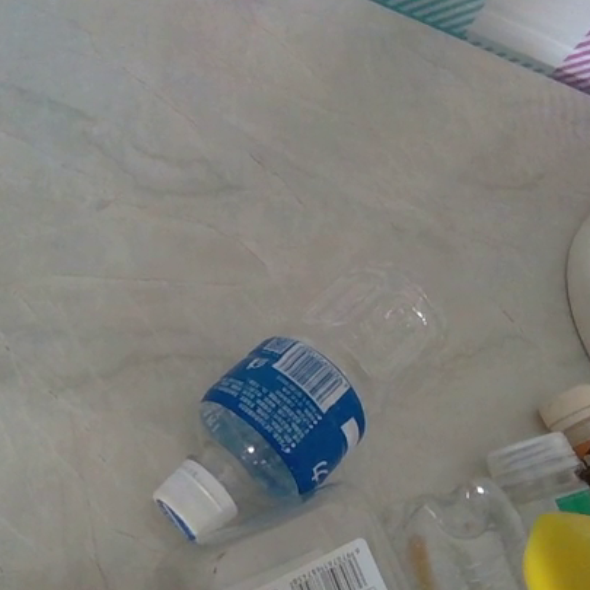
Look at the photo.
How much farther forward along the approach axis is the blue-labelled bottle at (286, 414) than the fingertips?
12.4 cm.
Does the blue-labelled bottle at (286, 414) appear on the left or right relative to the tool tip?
Right.
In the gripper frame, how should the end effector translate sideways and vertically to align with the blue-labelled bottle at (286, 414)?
2.1 cm to the right and 5.9 cm down.
